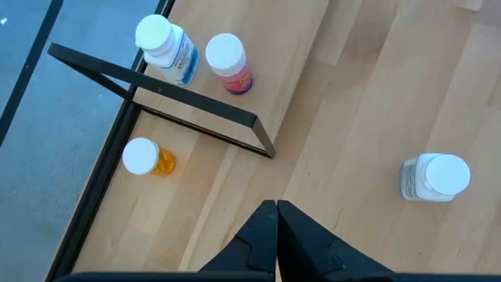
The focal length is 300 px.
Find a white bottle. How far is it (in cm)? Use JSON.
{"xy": [170, 51], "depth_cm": 31.1}
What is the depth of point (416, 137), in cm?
36.8
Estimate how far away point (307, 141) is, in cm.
39.0
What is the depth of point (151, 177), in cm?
42.0
